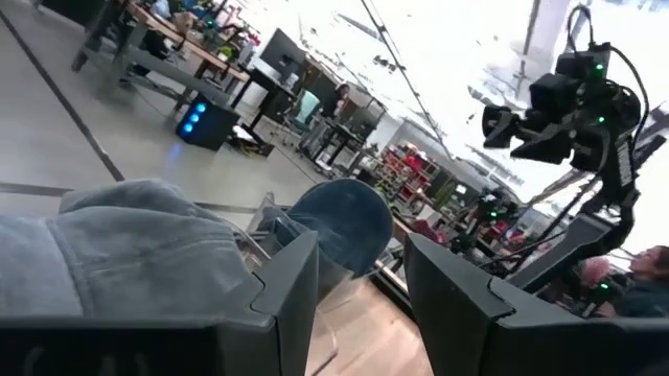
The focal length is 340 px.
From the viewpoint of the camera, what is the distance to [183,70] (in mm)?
3472

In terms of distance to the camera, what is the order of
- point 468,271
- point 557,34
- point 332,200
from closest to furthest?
point 468,271 → point 332,200 → point 557,34

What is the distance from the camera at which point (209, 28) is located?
3.397 m

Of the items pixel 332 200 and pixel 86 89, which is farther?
pixel 86 89

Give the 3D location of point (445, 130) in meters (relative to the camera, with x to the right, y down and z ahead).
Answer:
(1.731, -0.975, 5.378)

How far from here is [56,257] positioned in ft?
0.480

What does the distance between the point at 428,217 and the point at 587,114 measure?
6.395ft

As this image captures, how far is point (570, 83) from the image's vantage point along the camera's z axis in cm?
48.8

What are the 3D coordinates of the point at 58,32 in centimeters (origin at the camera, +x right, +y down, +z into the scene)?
(-302.4, -171.8, 363.2)

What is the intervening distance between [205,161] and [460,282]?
356.2 cm

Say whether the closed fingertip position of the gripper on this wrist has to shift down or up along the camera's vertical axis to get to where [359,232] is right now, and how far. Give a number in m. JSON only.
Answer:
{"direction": "down", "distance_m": 0.044}

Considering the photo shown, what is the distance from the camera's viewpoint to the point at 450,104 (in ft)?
17.492

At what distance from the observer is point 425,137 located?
17.866 feet

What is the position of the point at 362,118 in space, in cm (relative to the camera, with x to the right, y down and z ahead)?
(41.5, -119.8, 558.0)

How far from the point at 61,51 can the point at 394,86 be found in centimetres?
419.4

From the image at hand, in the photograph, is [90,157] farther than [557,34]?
No

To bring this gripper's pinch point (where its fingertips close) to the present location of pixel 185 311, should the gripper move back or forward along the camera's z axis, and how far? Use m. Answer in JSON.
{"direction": "forward", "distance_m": 0.074}

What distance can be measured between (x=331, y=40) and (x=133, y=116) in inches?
131.47

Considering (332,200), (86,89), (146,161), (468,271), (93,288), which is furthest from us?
(86,89)

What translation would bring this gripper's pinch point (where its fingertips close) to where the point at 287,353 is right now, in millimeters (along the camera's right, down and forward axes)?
(-19, 12, -45)

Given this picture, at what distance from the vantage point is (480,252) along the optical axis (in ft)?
6.818

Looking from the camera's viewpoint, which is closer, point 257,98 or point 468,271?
point 468,271

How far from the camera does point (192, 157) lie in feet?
10.695

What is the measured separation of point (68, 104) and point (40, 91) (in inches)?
6.75

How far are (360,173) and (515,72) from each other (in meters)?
2.688

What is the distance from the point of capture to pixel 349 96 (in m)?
5.533

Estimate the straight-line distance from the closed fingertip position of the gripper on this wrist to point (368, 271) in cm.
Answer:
42.5
